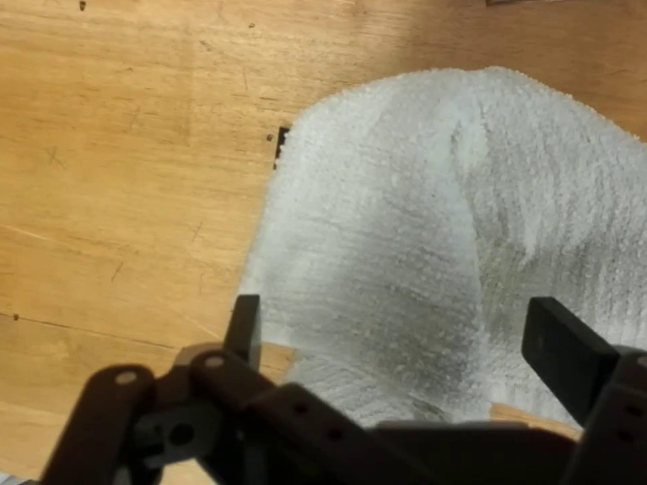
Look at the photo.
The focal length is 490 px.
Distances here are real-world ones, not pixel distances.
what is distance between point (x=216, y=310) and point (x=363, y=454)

~29cm.

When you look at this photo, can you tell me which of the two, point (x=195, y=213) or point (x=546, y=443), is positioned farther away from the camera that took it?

Point (x=195, y=213).

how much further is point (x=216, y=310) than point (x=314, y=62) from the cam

~5cm.

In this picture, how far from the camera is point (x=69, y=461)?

~8cm.

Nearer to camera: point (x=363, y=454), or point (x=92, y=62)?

Point (x=363, y=454).

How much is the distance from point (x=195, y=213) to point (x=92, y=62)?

~12cm.

